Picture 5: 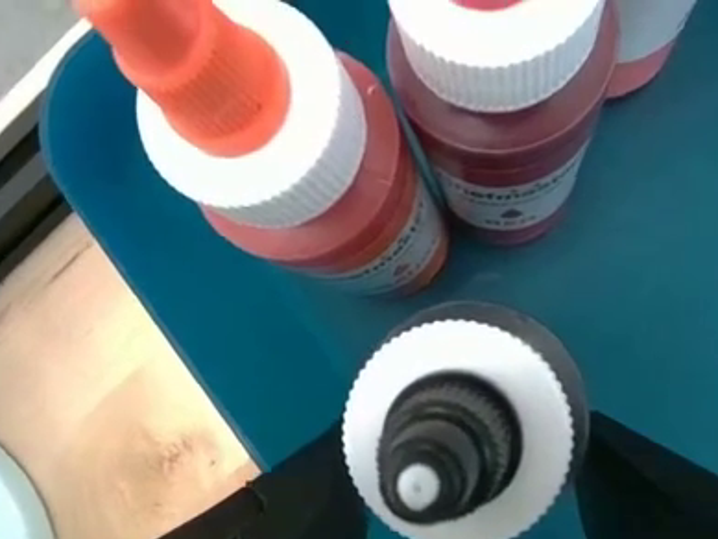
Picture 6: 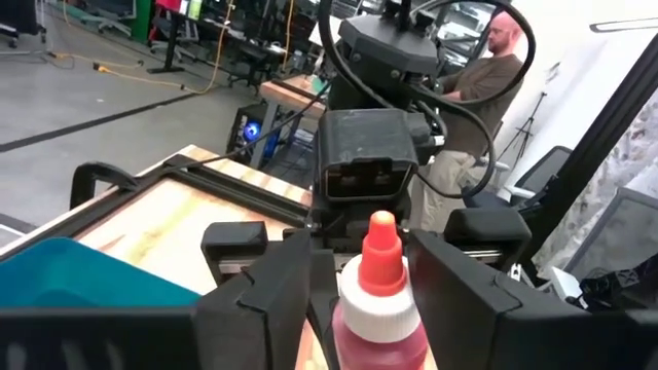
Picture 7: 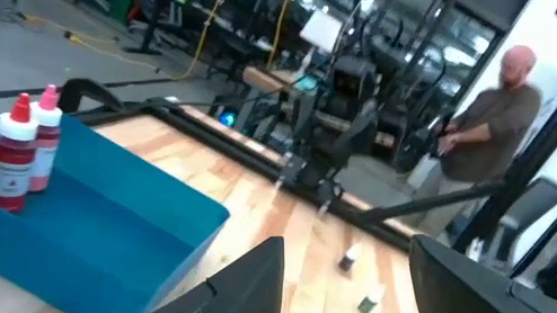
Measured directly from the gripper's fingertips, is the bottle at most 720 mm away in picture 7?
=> Yep
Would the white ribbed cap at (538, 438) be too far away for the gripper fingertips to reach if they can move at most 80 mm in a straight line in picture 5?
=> Nope
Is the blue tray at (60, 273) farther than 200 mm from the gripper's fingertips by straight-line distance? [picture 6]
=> Yep
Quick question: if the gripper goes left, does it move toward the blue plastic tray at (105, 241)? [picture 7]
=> Yep
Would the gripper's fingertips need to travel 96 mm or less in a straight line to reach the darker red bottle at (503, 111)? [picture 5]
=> Yep
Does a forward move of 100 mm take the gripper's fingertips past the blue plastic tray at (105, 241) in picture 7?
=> Nope
